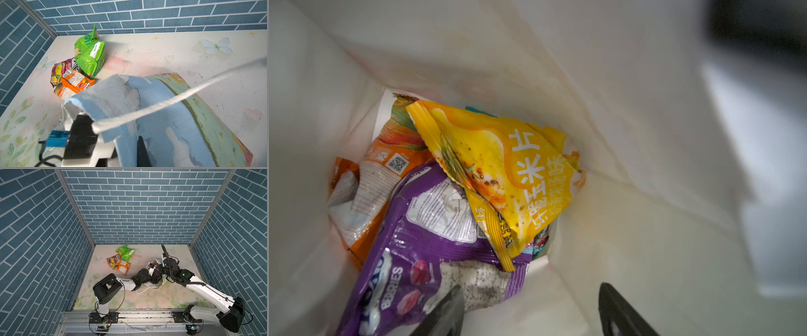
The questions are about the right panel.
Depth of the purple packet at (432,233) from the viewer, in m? Depth: 0.126 m.
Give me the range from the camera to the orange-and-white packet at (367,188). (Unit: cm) Around 12.7 cm.
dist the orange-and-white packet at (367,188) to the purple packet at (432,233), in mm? Roughly 52 mm in a straight line.
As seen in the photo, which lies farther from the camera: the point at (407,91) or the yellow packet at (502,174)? The point at (407,91), it's more distant.
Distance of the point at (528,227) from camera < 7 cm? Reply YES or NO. NO
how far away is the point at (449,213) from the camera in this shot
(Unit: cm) The camera is 13.2 cm from the point at (449,213).
